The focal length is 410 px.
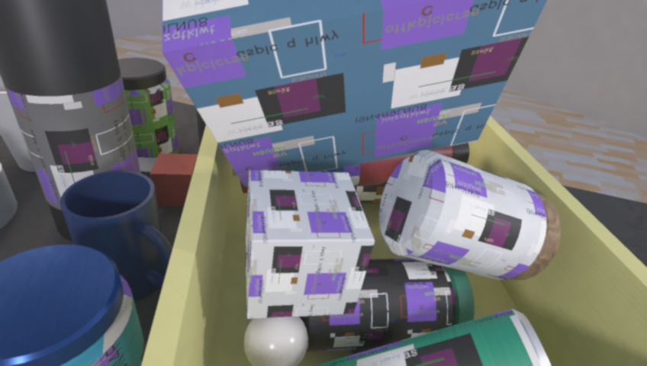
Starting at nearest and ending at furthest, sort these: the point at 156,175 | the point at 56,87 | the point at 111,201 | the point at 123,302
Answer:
the point at 123,302, the point at 56,87, the point at 111,201, the point at 156,175

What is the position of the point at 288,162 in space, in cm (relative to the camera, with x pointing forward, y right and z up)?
(34.7, -2.9, 1.8)

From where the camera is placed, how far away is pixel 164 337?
0.195 m

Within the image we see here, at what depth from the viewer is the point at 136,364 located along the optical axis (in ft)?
0.785

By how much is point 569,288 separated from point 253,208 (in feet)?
0.820

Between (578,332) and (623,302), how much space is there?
51 millimetres

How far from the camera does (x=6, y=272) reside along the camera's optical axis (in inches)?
8.53

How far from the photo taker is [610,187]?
2061 mm

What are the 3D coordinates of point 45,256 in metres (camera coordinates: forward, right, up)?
(0.228, -0.155, -0.041)

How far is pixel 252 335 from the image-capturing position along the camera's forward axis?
0.263 meters

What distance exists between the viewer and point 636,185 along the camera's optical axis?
210.2 cm

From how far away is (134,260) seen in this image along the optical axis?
13.03 inches

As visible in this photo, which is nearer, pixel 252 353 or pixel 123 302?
pixel 123 302

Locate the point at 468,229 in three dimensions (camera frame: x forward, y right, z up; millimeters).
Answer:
(266, 94, -31)

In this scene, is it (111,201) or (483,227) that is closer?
(483,227)

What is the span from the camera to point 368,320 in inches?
11.49

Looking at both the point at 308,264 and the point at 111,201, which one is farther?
the point at 111,201

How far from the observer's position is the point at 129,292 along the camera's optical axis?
23.6 cm

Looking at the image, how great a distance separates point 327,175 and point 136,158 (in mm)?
227

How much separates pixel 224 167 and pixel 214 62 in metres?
0.193

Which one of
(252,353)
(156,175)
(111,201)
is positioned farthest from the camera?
(156,175)

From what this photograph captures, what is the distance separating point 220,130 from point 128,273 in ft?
0.482

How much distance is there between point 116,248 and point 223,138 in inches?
4.78
